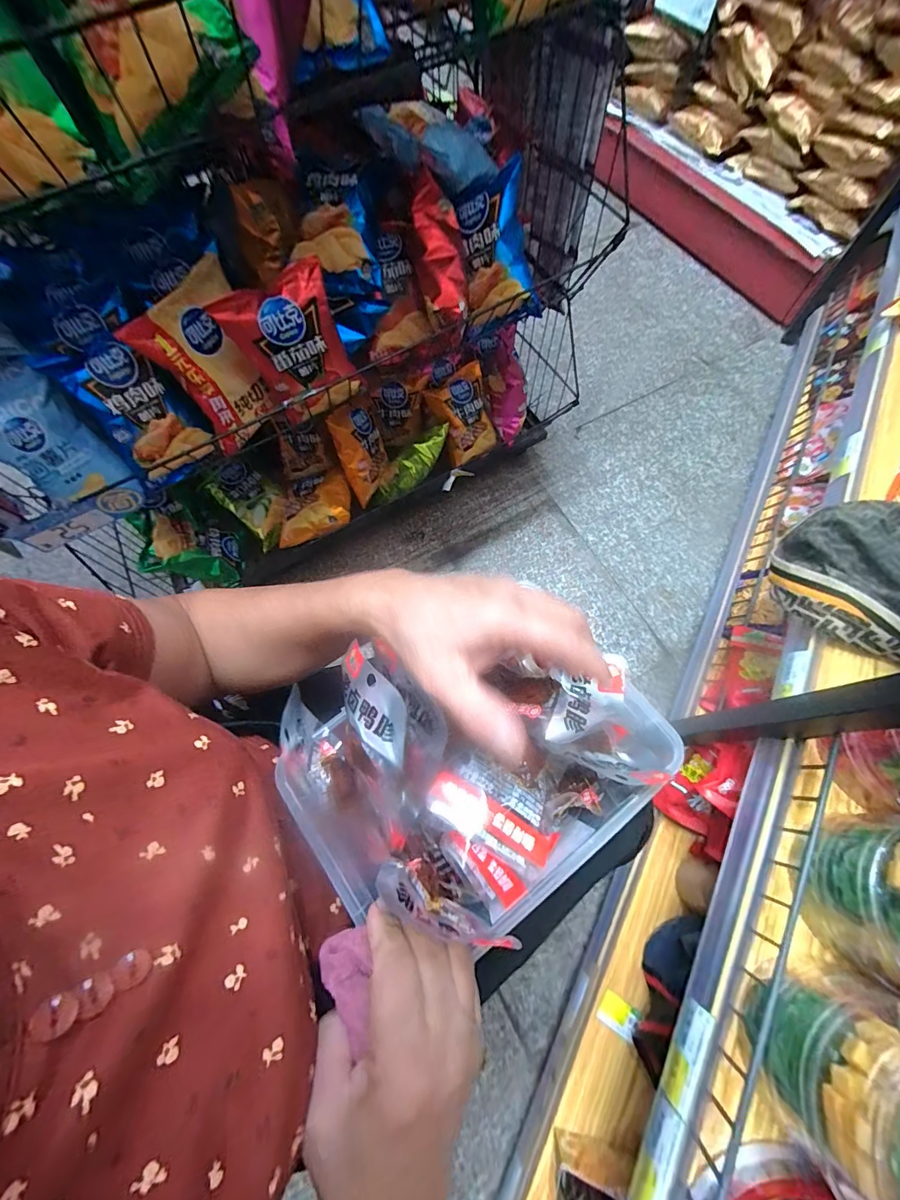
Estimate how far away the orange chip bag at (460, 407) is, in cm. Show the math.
Opposite edges: (448, 376), (483, 456)
Physical size ≈ 19.1 cm
Apparent size = sqrt((483 - 448)^2 + (456 - 376)^2) = 87 px
Focal length ≈ 430 px
Depth = focal length * physical size / apparent size = 430 * 19.1 / 87 = 94.4 cm
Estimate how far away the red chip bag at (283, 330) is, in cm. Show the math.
Opposite edges: (239, 290), (306, 420)
Physical size ≈ 20.1 cm
Apparent size = sqrt((306 - 239)^2 + (420 - 290)^2) = 146 px
Depth = focal length * physical size / apparent size = 430 * 20.1 / 146 = 59.2 cm
